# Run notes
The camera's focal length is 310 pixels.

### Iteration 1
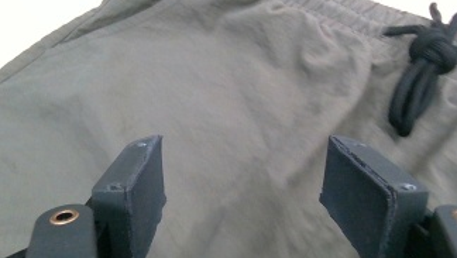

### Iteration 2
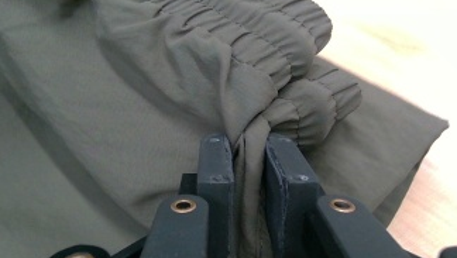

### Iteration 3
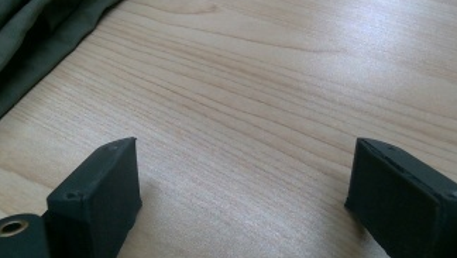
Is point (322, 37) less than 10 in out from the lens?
yes
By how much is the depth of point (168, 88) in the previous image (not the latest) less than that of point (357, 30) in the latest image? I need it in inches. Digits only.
1.2
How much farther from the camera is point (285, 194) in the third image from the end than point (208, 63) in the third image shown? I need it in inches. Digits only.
1.2
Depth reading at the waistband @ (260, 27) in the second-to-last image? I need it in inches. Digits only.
4.6
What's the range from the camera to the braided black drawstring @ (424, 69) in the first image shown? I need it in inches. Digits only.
7.3
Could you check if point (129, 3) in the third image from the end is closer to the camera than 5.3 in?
no
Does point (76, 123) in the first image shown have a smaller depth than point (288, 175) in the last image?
no
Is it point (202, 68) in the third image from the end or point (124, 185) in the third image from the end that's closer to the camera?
point (124, 185) in the third image from the end
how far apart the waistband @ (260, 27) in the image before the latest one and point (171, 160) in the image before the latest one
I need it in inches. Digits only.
2.4
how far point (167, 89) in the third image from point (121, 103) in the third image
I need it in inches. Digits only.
0.8
